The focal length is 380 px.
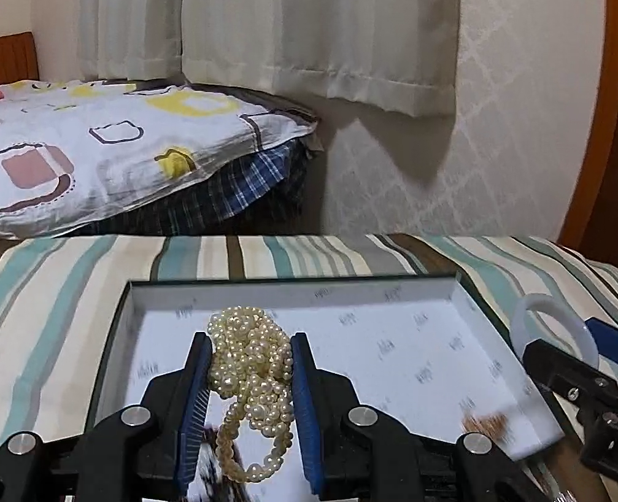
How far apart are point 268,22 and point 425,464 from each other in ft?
3.253

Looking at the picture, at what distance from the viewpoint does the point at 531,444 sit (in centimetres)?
23.5

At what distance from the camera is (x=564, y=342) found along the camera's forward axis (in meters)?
0.343

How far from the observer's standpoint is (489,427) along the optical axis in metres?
0.248

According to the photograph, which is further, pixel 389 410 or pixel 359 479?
pixel 389 410

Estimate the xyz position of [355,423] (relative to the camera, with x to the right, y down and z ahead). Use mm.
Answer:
(11, 36, 74)

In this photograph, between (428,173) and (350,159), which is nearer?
(428,173)

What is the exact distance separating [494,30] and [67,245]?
3.048 ft

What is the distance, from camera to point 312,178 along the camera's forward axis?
1.115m

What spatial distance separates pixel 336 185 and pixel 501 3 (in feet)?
2.235

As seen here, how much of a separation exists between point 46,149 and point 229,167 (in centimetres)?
40.8

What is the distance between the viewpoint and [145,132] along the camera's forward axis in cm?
73.4

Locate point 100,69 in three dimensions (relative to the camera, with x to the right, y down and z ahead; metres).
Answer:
(-0.813, -0.746, 1.234)

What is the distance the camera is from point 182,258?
40.2 cm

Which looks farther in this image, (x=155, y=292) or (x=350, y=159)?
(x=350, y=159)

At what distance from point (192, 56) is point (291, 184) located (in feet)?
1.786

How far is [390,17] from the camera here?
0.708m

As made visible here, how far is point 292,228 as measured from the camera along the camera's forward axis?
1.205 meters

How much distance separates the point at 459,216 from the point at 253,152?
540mm

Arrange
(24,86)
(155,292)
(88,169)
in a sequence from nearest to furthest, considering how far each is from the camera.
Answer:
(155,292), (88,169), (24,86)

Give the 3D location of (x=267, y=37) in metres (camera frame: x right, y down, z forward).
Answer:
(-0.090, -0.545, 0.856)

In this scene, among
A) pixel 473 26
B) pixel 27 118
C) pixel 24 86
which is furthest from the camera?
pixel 24 86

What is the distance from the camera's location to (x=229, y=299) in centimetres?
33.0
